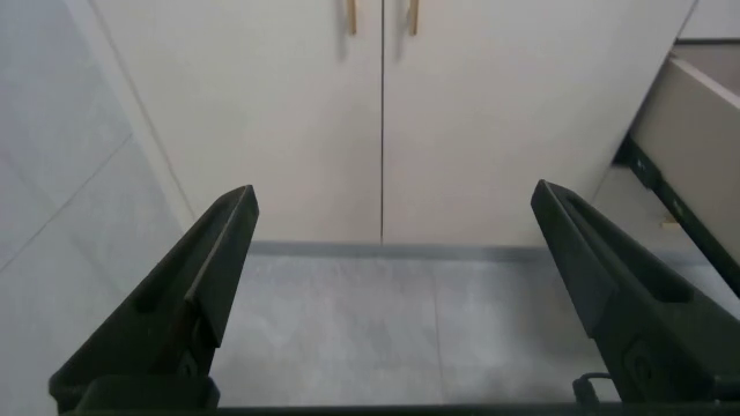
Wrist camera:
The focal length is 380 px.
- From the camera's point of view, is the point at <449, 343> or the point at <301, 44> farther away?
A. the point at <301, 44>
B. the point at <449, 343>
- B
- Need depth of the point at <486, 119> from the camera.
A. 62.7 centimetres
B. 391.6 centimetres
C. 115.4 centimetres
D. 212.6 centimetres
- A
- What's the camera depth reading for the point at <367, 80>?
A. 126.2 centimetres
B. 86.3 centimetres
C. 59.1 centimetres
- C
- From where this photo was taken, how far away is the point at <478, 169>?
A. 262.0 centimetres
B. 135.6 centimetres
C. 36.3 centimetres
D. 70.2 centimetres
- D
